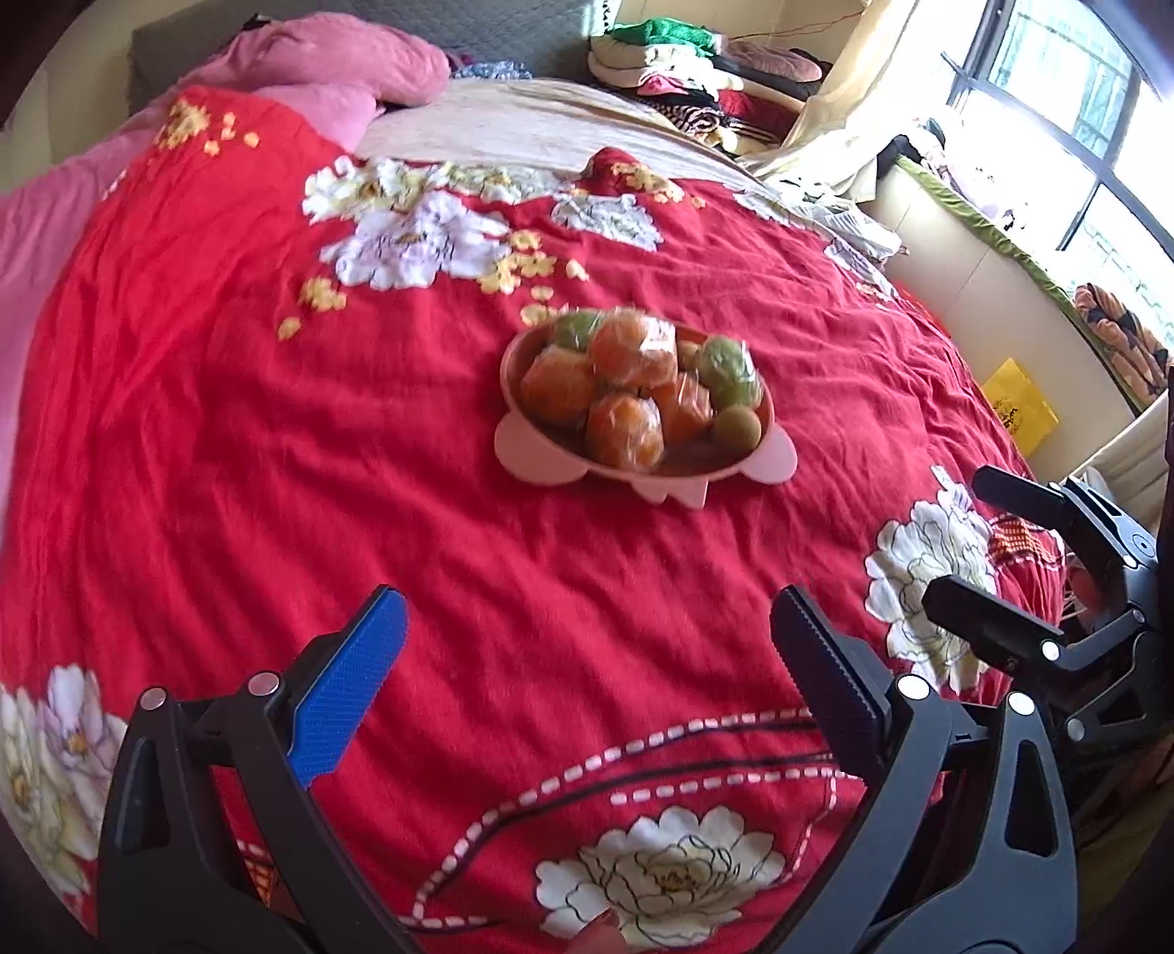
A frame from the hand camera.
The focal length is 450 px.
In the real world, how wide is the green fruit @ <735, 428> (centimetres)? 2.6 centimetres
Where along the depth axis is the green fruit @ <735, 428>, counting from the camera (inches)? 8.9 inches
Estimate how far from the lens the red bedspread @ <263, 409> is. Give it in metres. 0.191 metres
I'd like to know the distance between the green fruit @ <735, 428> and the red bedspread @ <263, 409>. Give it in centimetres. 25.0 centimetres
